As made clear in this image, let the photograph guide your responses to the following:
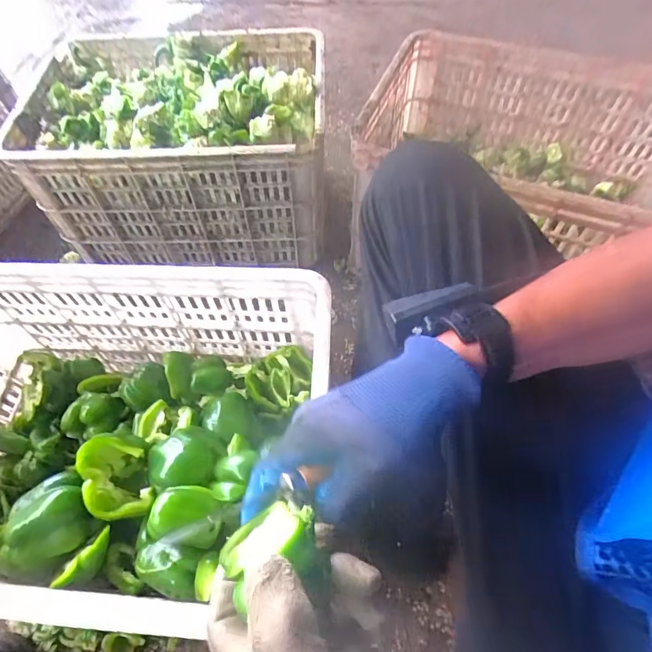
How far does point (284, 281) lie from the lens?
0.50m

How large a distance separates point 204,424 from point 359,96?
32.29 inches

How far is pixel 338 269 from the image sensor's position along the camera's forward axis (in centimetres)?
86.4

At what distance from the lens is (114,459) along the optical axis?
0.51 m

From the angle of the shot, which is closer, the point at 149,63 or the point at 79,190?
the point at 79,190

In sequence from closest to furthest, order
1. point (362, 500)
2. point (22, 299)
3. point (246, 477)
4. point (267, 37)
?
point (362, 500) → point (246, 477) → point (22, 299) → point (267, 37)

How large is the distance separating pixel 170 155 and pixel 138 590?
57.8cm

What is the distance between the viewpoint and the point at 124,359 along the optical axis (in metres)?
0.69

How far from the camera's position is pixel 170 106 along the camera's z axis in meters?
0.70

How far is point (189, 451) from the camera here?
0.50m

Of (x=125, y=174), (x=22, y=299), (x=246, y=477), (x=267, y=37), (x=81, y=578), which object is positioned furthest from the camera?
(x=267, y=37)

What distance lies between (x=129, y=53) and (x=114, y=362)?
62.9 cm

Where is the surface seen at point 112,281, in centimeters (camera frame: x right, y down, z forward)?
(-26.2, -5.4, 52.4)

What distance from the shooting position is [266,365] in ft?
2.05

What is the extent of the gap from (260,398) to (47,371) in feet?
1.06

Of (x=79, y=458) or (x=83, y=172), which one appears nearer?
(x=79, y=458)

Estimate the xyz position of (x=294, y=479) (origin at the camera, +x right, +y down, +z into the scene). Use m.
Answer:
(-0.020, 0.096, 0.270)

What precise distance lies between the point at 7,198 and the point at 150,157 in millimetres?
570

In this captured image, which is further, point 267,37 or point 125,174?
point 267,37

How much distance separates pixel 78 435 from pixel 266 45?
0.73m

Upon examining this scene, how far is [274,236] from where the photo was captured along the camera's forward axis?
2.511 ft

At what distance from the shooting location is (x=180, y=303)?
555mm

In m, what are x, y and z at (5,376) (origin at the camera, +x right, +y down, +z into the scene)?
(-0.491, 0.077, 0.641)
